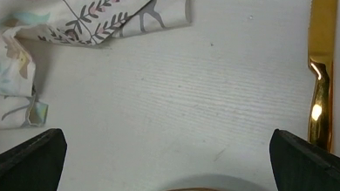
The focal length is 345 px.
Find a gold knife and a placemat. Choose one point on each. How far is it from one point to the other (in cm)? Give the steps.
Gold knife: at (322, 37), depth ≈ 26.4 cm
Placemat: at (37, 30), depth ≈ 35.5 cm
Difference in the image plane ≈ 25.5 cm
Depth difference = 35.5 - 26.4 = 9.1 cm
Distance = √(difference in the image plane² + depth difference²) = √(25.5² + 9.1²) = 27.1 cm
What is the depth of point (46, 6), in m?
0.350
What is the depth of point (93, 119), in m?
0.326
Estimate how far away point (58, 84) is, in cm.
34.3
